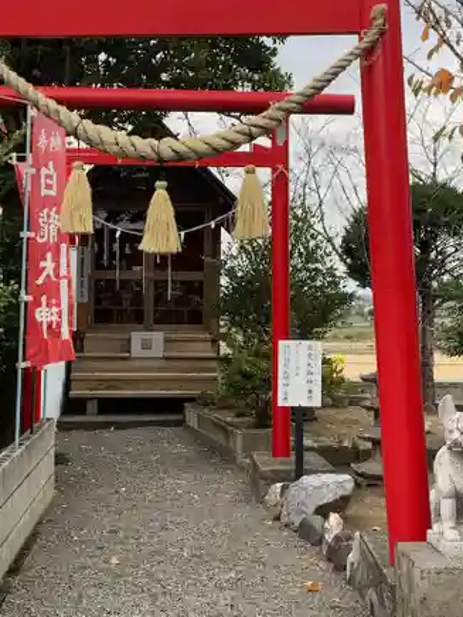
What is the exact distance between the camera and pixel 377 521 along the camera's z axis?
6.63m

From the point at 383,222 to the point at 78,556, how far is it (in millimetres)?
3481

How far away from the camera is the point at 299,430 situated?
7.45 metres

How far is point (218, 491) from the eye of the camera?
8299mm

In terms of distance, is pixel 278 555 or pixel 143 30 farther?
pixel 278 555

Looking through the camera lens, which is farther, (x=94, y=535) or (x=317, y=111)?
(x=317, y=111)

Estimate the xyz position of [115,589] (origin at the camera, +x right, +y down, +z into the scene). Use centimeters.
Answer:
(-75, 181, 523)

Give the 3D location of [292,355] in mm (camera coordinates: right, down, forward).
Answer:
(571, 444, 7618)

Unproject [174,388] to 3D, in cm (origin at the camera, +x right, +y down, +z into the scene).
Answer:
(-92, 129, 1298)

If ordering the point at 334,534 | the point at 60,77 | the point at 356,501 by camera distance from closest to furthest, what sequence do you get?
the point at 334,534 → the point at 356,501 → the point at 60,77

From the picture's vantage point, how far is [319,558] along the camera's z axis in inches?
235

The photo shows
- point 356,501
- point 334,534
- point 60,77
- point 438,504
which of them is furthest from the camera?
point 60,77

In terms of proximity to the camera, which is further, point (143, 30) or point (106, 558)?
point (106, 558)

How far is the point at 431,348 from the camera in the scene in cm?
1322

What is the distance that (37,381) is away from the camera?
8.42 m

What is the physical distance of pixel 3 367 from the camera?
8.94 meters

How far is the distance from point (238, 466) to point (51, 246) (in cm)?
387

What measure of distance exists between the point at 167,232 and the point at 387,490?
7.83 ft

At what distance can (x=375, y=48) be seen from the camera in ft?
13.8

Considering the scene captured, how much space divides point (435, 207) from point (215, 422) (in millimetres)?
4627

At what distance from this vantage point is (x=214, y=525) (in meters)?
6.94

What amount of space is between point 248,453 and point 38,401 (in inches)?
97.5

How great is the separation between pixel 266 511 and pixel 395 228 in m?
3.99
